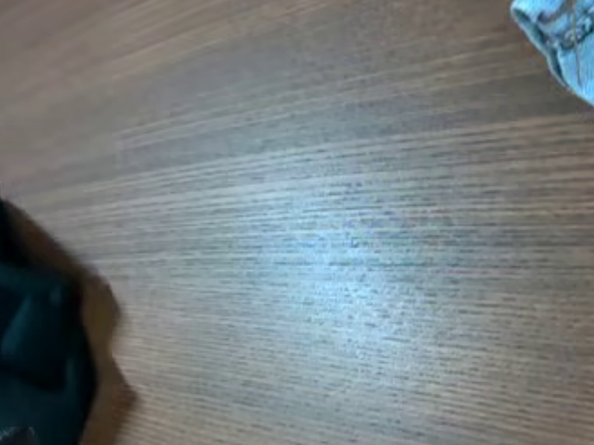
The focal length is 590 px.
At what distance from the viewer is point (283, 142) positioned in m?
0.234

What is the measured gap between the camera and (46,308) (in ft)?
1.003

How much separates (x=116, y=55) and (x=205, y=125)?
0.090m

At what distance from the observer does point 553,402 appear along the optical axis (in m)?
0.154

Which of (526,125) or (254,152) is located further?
(254,152)

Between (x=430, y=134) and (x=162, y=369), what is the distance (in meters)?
0.158

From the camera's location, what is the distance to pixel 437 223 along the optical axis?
7.27 inches

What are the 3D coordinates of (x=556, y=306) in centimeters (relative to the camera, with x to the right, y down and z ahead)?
(7.2, 2.3, 15.7)

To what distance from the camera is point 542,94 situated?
0.551 feet

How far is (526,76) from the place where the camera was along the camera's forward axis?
172 mm

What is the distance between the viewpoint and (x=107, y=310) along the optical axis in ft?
0.973

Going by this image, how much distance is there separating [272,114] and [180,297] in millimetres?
90

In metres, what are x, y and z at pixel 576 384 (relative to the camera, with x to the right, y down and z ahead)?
(0.075, 0.043, 0.151)

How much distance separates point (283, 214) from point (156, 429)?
0.114m

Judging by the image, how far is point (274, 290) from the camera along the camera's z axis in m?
0.226

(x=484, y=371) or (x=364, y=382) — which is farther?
(x=364, y=382)

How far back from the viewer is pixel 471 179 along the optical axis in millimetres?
179

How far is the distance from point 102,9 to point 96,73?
0.122 feet

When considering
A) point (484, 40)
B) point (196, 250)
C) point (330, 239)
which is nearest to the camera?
point (484, 40)

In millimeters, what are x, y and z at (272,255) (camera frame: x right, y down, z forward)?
(-9, 13, 229)

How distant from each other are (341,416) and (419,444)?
0.030 m

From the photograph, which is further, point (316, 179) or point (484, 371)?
point (316, 179)

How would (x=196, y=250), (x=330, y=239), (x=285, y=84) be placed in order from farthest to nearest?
1. (x=196, y=250)
2. (x=285, y=84)
3. (x=330, y=239)
